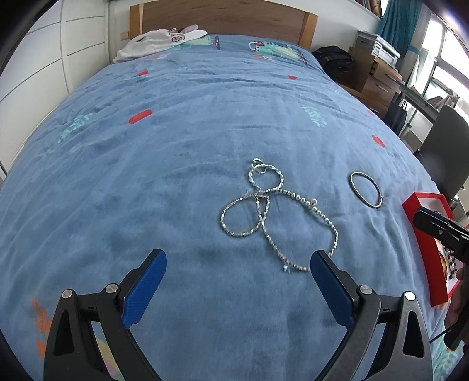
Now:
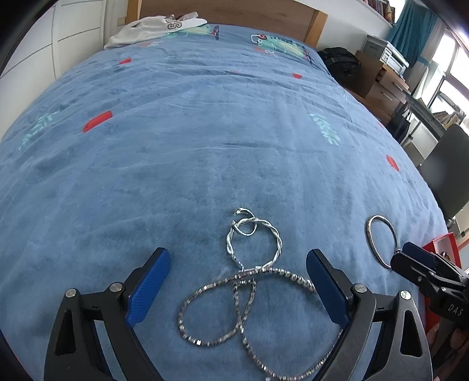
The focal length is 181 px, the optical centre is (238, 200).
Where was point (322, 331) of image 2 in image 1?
[320, 236]
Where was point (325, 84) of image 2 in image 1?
[318, 82]
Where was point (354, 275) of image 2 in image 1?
[339, 203]
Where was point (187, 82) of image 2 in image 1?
[204, 88]
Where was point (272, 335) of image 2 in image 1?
[283, 231]
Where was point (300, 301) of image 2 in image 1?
[301, 212]
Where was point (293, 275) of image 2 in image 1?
[293, 194]
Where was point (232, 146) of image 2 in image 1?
[246, 128]
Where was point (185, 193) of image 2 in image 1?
[219, 152]
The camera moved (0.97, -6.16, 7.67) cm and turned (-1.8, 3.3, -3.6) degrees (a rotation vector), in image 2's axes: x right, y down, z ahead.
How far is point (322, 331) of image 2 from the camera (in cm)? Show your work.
Same point in image 1: (320, 236)
Lens distortion: too large to triangulate
Estimated depth ~ 9.6 cm
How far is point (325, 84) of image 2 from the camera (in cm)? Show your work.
Same point in image 1: (318, 82)
Lens distortion: too large to triangulate
Estimated depth ~ 50.9 cm
